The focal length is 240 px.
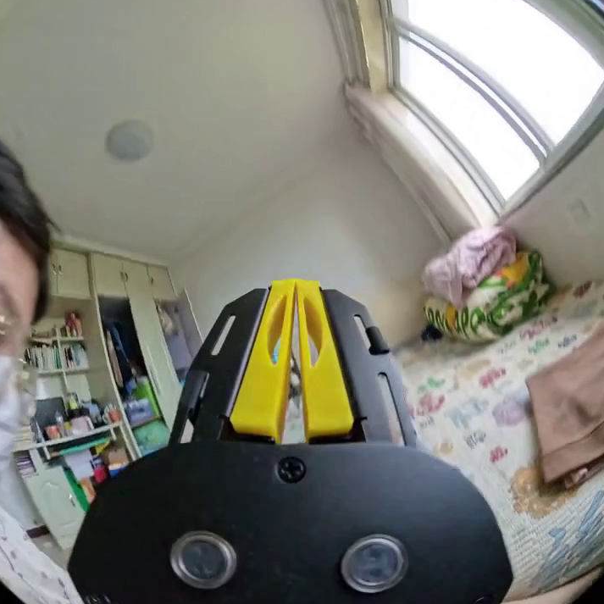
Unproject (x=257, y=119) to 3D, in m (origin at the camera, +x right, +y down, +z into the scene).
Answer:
(-0.538, -2.275, 2.431)

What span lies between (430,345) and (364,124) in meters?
2.84

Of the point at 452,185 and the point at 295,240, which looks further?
the point at 295,240

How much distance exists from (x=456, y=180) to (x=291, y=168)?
2556 millimetres

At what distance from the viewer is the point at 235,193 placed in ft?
11.67

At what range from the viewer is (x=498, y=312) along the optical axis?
1.39 m

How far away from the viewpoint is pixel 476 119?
63.85 inches

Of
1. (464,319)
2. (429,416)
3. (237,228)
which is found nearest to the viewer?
(429,416)

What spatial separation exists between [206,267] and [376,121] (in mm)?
3530

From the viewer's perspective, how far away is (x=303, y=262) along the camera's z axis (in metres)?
3.50

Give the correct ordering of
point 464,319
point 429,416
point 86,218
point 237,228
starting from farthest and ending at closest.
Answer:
point 237,228, point 86,218, point 464,319, point 429,416

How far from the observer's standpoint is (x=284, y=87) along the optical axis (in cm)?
211.9

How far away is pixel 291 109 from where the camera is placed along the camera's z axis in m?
2.47

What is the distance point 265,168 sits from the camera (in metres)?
3.30

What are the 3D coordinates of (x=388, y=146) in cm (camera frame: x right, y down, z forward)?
(105.3, -183.6, 240.1)

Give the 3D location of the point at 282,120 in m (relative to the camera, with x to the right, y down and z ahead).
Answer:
(-0.241, -2.367, 2.592)

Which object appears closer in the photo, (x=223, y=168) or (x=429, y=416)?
(x=429, y=416)

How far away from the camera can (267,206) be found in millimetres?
3771

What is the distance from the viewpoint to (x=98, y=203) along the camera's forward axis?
92.85 inches

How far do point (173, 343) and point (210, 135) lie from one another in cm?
343.2

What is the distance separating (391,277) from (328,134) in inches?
91.98

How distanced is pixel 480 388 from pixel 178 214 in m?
4.19

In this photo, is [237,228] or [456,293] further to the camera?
[237,228]
